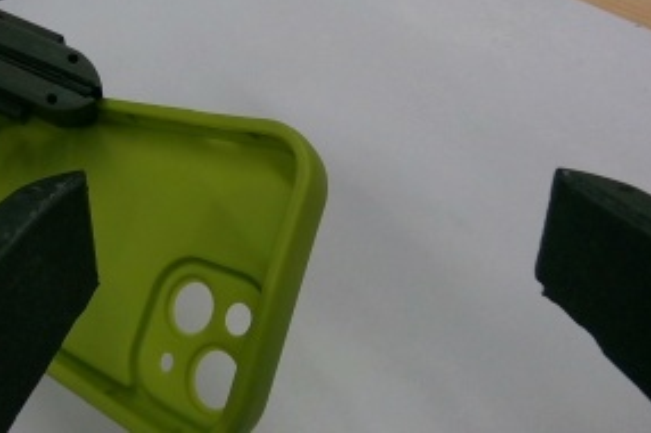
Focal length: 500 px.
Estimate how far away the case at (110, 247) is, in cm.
13.4
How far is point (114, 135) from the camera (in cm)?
15.7
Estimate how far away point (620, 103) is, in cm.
30.0
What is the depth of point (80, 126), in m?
0.16
